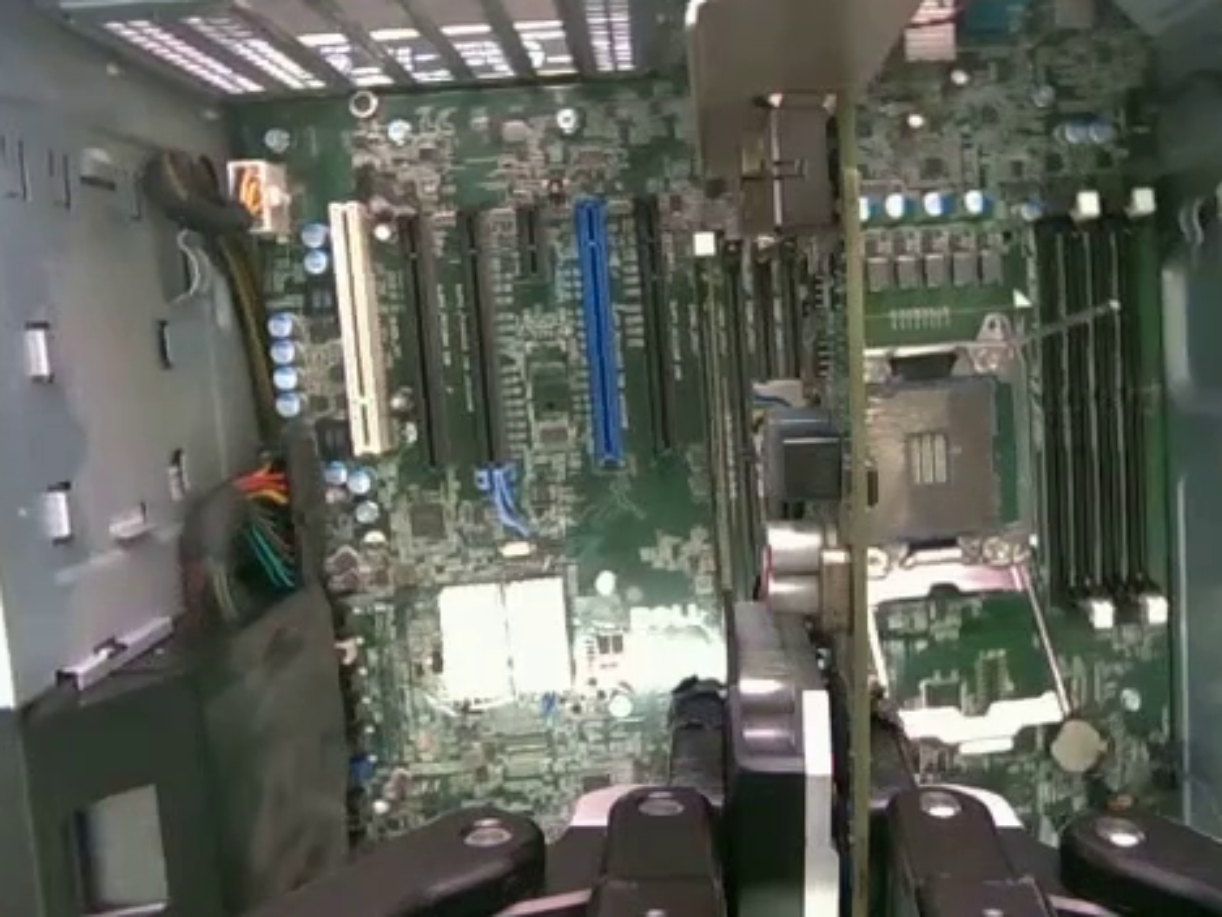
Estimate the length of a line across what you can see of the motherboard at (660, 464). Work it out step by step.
Actual size ≈ 30.4 cm
Opposite edges: (327, 509), (1159, 399)
Apparent size = √((1159 − 327)² + (509 − 399)²) = 839 px
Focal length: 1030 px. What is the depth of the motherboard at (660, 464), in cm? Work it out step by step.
Distance from the camera = focal length × actual size / apparent size = 1030 × 30.4 / 839 = 37.3 cm
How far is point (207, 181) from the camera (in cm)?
31.8
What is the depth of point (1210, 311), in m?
0.352
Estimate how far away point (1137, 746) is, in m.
0.391
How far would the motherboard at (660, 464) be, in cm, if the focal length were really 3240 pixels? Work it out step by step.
Distance from the camera = focal length × actual size / apparent size = 3240 × 30.4 / 839 = 117.4 cm
